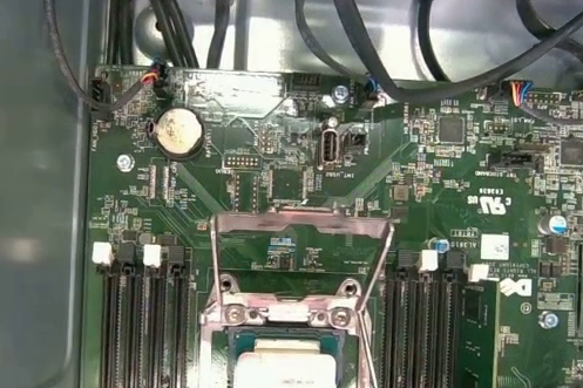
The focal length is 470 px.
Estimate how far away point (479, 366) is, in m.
0.19
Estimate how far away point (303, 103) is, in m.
0.21
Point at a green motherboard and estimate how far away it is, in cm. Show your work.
Location: (314, 183)
Edges: (85, 283), (578, 283)
Size in the image = 578 − 85 = 493 px
Actual size ≈ 22.8 cm
Depth = focal length × actual size ÷ size in the image = 470 × 22.8 ÷ 493 = 21.7 cm
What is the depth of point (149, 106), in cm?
20.9
